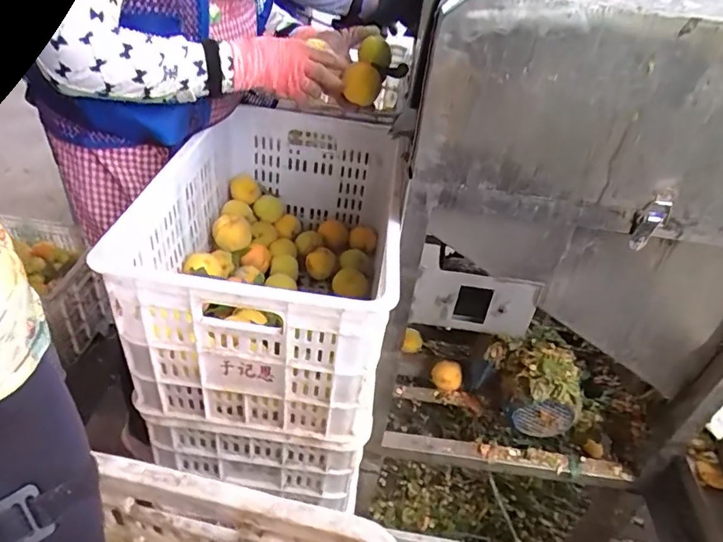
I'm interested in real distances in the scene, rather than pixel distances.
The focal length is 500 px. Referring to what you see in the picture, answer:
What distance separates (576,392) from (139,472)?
90.4cm

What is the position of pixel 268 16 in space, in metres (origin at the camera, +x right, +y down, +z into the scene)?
(-0.156, -0.426, 0.843)

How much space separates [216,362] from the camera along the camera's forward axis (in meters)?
0.668

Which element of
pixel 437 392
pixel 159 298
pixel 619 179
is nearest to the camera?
pixel 159 298

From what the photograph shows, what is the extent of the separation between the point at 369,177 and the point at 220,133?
0.975ft

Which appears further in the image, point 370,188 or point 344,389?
point 370,188

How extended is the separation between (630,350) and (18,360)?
894 mm

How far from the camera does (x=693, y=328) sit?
0.828 metres

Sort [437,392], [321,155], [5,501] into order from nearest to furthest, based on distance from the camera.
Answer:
[5,501] → [321,155] → [437,392]

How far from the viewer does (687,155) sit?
25.91 inches

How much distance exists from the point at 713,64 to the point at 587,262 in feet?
1.017

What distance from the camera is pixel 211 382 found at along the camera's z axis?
690mm

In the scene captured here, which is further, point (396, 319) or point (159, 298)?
point (396, 319)

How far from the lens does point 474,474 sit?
151.7cm

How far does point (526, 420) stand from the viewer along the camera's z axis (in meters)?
1.069

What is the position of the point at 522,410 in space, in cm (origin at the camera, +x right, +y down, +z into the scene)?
(33.8, 29.4, 105.5)

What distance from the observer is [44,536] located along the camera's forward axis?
0.317 m

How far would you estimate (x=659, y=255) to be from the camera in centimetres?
74.3

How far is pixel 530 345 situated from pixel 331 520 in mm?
783

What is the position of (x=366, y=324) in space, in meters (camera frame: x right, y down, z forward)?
(0.006, 0.063, 0.587)

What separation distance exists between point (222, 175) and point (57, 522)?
2.445 feet

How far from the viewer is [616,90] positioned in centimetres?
64.0

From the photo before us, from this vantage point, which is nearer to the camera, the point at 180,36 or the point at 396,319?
the point at 180,36
